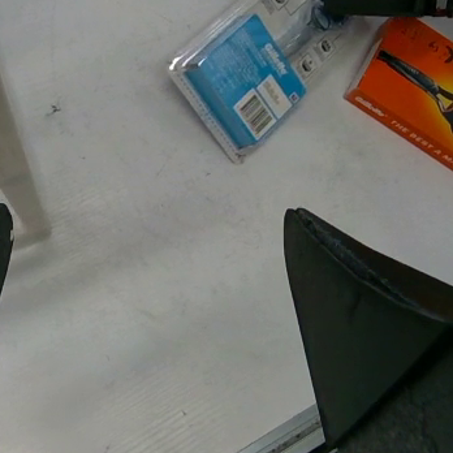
depth reading for the Gillette blister pack seen at 245,73 (cm) ... 40.0
the orange box seen at 419,83 lateral position vs fingertips (cm; count right as positive) ... 22.2
the orange box seen at 419,83 along-axis offset from the jaw tips (cm) ... 25.3
the Gillette blister pack seen at 245,73 left-right offset from the fingertips (cm; positive means right) ... 6.3
